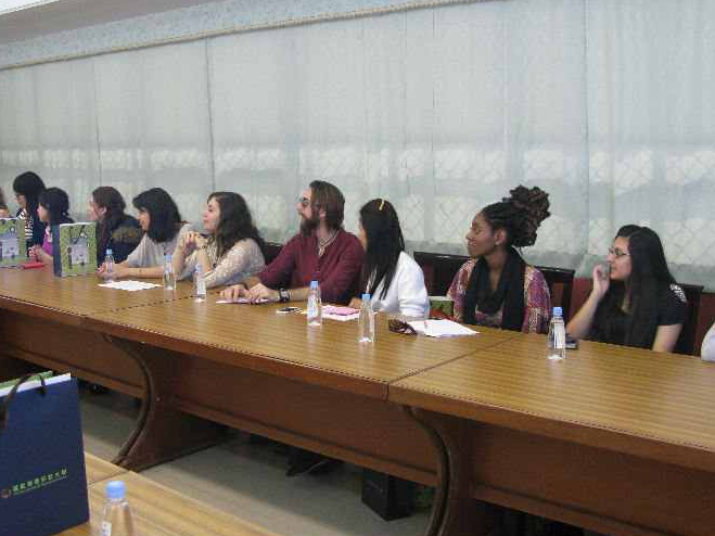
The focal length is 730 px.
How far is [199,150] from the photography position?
217 inches

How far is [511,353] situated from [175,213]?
2585 mm

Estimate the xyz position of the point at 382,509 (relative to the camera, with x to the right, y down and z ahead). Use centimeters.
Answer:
(9, 91, 278)

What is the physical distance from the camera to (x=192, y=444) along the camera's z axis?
3.46m

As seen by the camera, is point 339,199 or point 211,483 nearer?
point 211,483

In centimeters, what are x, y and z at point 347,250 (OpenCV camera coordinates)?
(-5, -9, 363)

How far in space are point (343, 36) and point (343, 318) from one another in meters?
2.24

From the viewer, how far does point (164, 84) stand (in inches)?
222

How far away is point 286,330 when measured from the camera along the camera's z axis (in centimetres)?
286

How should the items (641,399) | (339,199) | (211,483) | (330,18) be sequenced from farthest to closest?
(330,18)
(339,199)
(211,483)
(641,399)

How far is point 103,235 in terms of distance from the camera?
4729 millimetres

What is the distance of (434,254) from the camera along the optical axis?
13.2 ft

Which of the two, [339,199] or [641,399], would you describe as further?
[339,199]

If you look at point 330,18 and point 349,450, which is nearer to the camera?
point 349,450

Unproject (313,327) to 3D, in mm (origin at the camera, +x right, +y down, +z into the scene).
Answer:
(-176, 234, 2904)

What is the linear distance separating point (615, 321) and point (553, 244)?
3.19 feet

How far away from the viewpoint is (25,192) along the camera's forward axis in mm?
5860

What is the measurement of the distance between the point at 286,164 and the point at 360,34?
1028 mm

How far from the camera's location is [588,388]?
6.80 ft

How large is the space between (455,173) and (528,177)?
458mm

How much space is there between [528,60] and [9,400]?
3.24 metres

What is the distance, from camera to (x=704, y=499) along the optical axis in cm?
197

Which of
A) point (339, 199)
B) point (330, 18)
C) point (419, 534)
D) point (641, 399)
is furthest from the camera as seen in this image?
point (330, 18)
